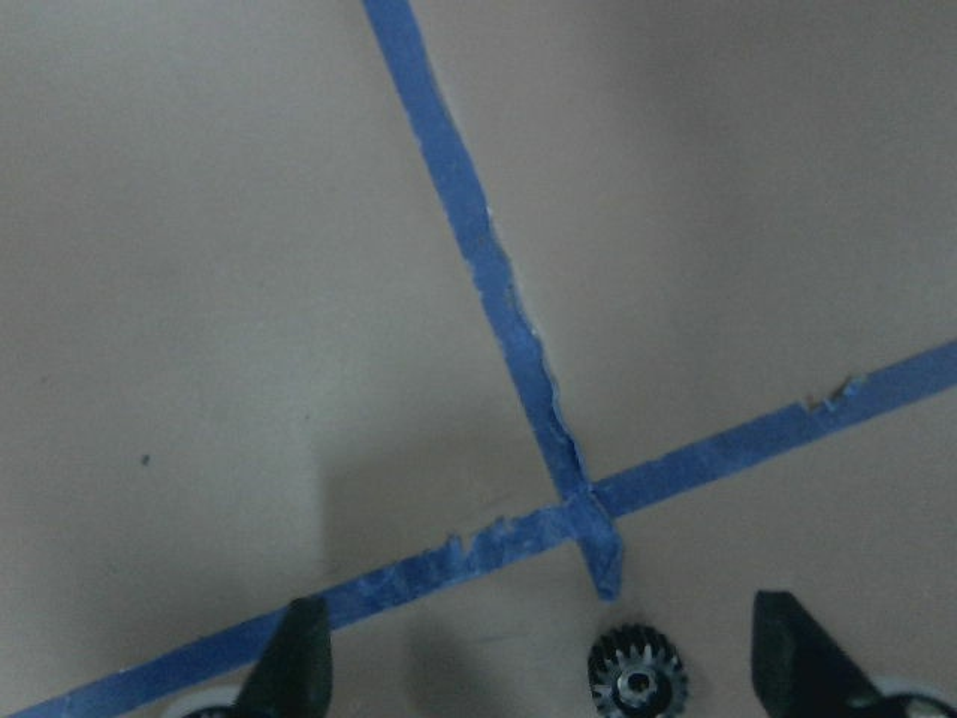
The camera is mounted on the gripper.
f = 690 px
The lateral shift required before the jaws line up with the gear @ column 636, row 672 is 0.9 inches to the right.
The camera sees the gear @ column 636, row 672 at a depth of 6.3 inches.
